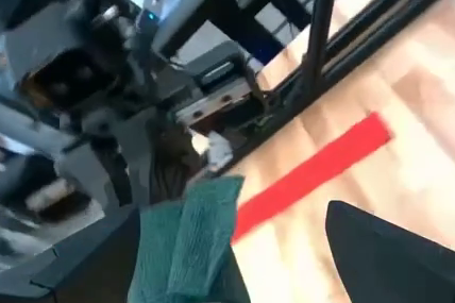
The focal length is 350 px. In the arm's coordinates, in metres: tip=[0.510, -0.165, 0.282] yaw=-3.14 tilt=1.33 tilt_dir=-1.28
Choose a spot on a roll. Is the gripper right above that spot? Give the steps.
Roll: at (182, 276)
Where the gripper would land: below the image
Gap right in the image: about -0.044 m
Gap up in the image: about 0.002 m
Image right, in the arm's axes = (cos(yaw), sin(yaw)) = (cos(-3.14), sin(-3.14)) = (-1.000, -0.002)
Image up, in the arm's axes = (-sin(yaw), cos(yaw)) = (0.002, -1.000)
Move = gap right * image right + gap up * image up = -0.044 * (-1.000, -0.002) + 0.002 * (0.002, -1.000) = (0.044, -0.002) m
New position = tip + move = (0.510, -0.165) + (0.044, -0.002) = (0.554, -0.167) m
Length of the move = sqrt(0.044^2 + (-0.002)^2) = 0.044 m
Lined up (within 0.02 m)? 0.044 >= 0.02, so no
